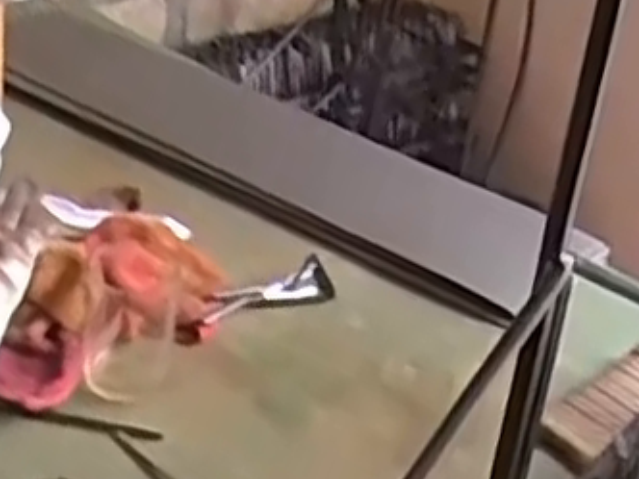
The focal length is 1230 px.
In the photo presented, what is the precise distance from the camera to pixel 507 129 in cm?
181.5

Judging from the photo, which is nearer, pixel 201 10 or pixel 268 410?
pixel 268 410

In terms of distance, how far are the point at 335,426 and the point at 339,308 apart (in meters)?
0.12

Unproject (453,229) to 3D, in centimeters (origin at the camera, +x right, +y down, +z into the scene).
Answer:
(12.2, -0.9, 112.8)

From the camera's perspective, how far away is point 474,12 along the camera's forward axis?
1.84m

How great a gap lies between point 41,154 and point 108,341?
10.08 inches

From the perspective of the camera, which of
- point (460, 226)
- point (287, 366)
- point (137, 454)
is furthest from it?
point (460, 226)

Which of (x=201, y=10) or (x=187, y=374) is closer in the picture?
(x=187, y=374)

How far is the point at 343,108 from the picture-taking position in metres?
1.54

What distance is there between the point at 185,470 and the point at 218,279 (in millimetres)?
183

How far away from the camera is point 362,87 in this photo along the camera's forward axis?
1.67 meters

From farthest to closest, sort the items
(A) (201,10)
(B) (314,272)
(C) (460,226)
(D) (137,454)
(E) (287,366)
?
(A) (201,10)
(C) (460,226)
(B) (314,272)
(E) (287,366)
(D) (137,454)

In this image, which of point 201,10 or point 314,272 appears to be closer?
point 314,272

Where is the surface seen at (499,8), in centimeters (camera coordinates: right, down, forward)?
(23.5, -30.2, 160.7)

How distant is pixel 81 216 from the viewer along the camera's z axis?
2.837ft

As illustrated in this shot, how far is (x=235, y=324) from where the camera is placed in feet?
2.68

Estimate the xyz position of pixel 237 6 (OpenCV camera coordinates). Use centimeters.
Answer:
(-10.7, -30.6, 159.7)

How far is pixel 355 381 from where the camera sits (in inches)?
31.41

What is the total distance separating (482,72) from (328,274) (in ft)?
3.04

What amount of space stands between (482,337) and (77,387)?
0.884 feet

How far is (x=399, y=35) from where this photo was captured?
164.2 cm

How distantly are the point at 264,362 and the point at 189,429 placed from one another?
0.09 metres

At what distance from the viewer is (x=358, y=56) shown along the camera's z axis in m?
1.63
